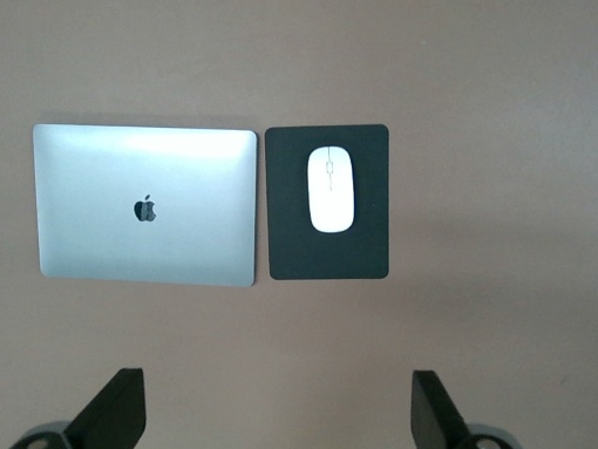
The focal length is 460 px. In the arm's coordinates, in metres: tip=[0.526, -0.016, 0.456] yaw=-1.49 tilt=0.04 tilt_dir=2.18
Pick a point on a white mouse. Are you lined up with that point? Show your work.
White mouse: pixel (330, 163)
Going straight down, the gripper lands at: (311, 230)
Offset right in the image ≈ 0.026 m
Offset up in the image ≈ 0.090 m
Image right, in the arm's axes = (cos(yaw), sin(yaw)) = (cos(-1.49), sin(-1.49)) = (0.081, -0.997)
Image up, in the arm's axes = (-sin(yaw), cos(yaw)) = (0.997, 0.081)
Move = offset right × image right + offset up × image up = 0.026 × (0.081, -0.997) + 0.090 × (0.997, 0.081) = (0.092, -0.019) m
New position = tip + move = (0.526, -0.016) + (0.092, -0.019) = (0.618, -0.035) m
Distance to move = √(0.092² + (-0.019)²) = 0.094 m
Lined up (within 0.02 m)? 0.094 ≥ 0.02, so no
